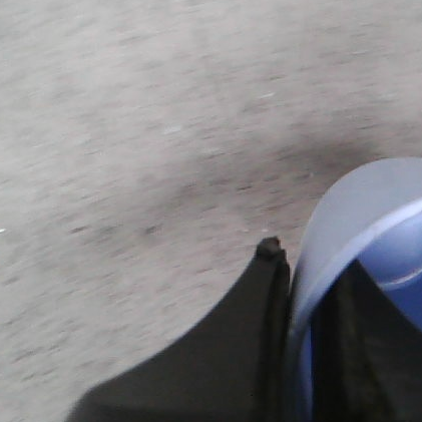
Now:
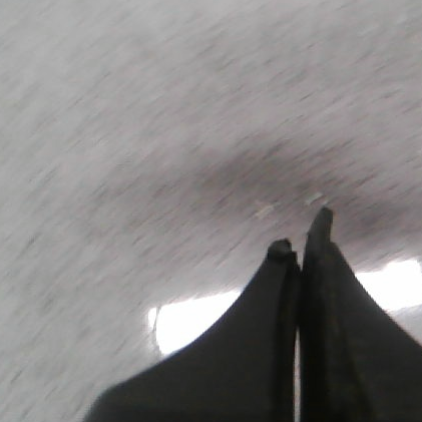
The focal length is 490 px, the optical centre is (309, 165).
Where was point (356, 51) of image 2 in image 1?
[23, 196]
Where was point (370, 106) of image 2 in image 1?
[52, 252]
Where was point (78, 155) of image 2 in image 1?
out of view
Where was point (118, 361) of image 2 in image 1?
out of view
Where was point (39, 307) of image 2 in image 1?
out of view
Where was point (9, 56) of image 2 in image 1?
out of view
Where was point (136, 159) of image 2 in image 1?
out of view
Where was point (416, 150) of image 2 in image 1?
[115, 287]
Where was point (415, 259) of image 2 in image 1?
hidden
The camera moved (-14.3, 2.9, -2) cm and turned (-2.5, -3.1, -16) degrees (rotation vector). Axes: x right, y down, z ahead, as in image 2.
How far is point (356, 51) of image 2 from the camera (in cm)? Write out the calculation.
In image 1: (23, 196)
Lens distortion: small
Corrected for the turn = (23, 196) rotated by (2.5, 3.1, 16) degrees = (62, 100)
Shift in x = 62 − 356 = -294 px
Pixels from centre = 62 − 309 = -247 px
Depth = (focal length × move right − pixels from centre × move ahead) / shift = (490 × (-14.3) − (-247) × (-2)) / (-294) = (-7007 − 494) / (-294) = -7501 / (-294) = 25.5 cm
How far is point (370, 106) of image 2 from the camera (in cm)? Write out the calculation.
In image 1: (52, 252)
Lens distortion: small
Corrected for the turn = (52, 252) rotated by (2.5, 3.1, 16) degrees = (75, 160)
Shift in x = 75 − 370 = -295 px
Pixels from centre = 75 − 309 = -234 px
Depth = (focal length × move right − pixels from centre × move ahead) / shift = (490 × (-14.3) − (-234) × (-2)) / (-295) = (-7007 − 468) / (-295) = -7475 / (-295) = 25.3 cm
